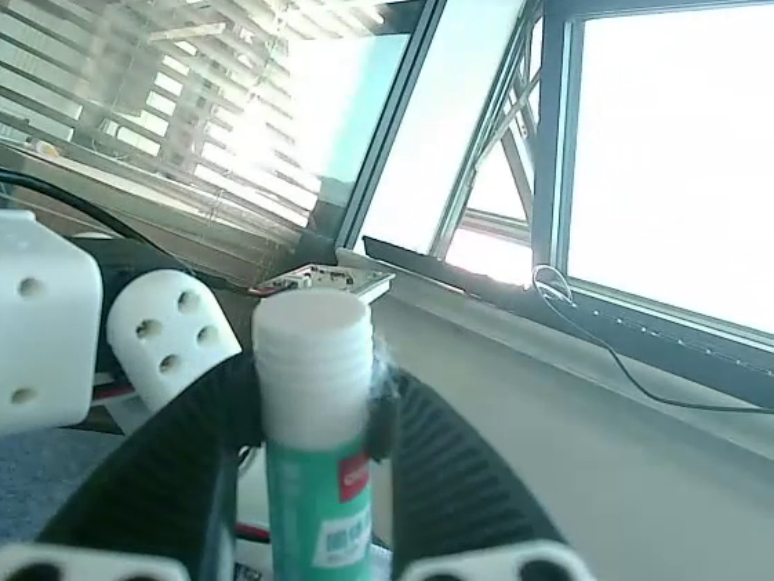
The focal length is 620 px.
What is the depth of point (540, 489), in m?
0.535
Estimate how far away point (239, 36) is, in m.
0.710
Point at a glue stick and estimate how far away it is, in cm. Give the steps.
Location: (309, 518)
Opposite edges: (266, 435), (363, 435)
Span in pixels = 363 - 266 = 97 px
Physical span ≈ 1.7 cm
Distance from the camera = focal length × physical span / span in pixels = 620 × 1.7 / 97 = 10.9 cm
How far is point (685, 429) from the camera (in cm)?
45.9
